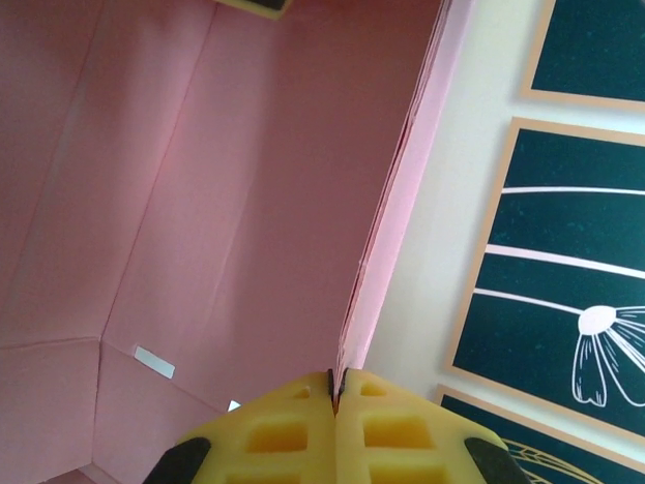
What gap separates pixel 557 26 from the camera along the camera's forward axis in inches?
17.12

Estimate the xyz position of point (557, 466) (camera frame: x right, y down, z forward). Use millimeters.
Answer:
(291, 279, 498)

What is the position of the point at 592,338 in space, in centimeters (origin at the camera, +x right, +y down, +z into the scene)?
(31.0, 11.1, 46.2)

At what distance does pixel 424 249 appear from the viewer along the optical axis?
526 millimetres

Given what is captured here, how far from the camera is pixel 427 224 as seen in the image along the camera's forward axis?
1.708 ft

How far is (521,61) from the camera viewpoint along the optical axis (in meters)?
0.453

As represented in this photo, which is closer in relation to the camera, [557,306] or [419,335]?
[557,306]

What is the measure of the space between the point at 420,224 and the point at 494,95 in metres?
0.173

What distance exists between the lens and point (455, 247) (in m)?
0.511

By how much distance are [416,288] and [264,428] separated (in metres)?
0.488

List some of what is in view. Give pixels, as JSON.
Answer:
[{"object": "paper box", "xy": [202, 198]}]

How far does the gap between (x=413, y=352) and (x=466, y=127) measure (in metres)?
0.298

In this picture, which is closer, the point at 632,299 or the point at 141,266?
the point at 141,266

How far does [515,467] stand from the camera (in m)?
0.055

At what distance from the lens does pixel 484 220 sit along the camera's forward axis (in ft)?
1.617

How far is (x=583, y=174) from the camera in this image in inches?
17.46

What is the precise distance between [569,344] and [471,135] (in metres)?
0.272

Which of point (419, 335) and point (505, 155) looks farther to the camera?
point (419, 335)
